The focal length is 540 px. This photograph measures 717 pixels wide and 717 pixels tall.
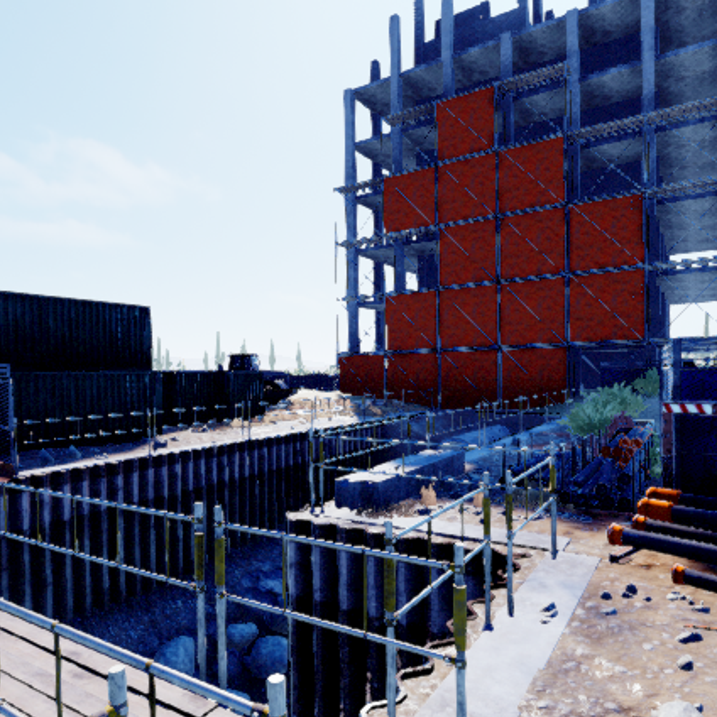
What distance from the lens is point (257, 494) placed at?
19.6m

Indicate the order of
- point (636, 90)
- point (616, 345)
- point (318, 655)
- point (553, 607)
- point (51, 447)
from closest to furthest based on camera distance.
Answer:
point (553, 607) < point (318, 655) < point (51, 447) < point (616, 345) < point (636, 90)

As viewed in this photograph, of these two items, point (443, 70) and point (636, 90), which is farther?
point (443, 70)

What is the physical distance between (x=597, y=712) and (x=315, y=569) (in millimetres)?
5466

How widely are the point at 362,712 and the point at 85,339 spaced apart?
62.8 ft

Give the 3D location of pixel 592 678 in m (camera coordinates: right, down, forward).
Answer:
(1.74, 2.39, 3.91)

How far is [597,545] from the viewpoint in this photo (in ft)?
23.4

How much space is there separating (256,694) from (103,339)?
13368mm

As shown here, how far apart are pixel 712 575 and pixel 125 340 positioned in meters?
20.2

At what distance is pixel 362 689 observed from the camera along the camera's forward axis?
26.3ft

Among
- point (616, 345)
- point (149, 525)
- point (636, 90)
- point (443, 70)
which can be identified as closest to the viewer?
point (149, 525)

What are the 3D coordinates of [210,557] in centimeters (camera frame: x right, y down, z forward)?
(-494, 665, 1772)

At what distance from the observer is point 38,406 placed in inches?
664

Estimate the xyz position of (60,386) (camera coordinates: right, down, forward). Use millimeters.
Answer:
(-9658, 942, 17502)

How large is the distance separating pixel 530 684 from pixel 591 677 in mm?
476

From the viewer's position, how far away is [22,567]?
12.7 metres

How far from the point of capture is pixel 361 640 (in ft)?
26.4

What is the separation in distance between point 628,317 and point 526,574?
26.9 m

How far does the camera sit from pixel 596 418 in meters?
19.5

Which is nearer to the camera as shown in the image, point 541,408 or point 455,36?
point 541,408

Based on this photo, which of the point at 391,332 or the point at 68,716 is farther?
the point at 391,332

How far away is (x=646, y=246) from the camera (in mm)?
29055

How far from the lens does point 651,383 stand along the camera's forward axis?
27381 mm
